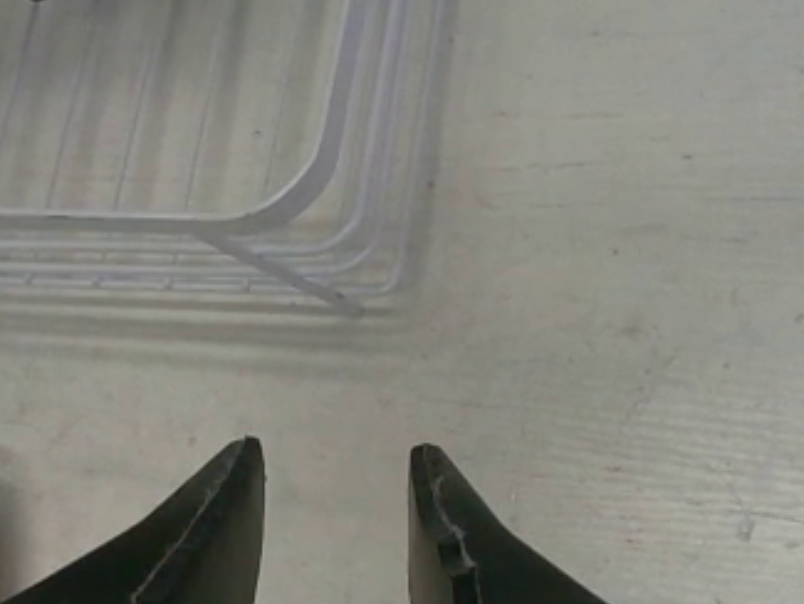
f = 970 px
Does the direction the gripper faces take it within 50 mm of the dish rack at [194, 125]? no
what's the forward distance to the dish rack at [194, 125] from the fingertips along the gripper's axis That'd be 22.2 cm.
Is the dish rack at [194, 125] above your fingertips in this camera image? Yes.
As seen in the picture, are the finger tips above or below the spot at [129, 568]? In the picture, the finger tips are above the spot at [129, 568].
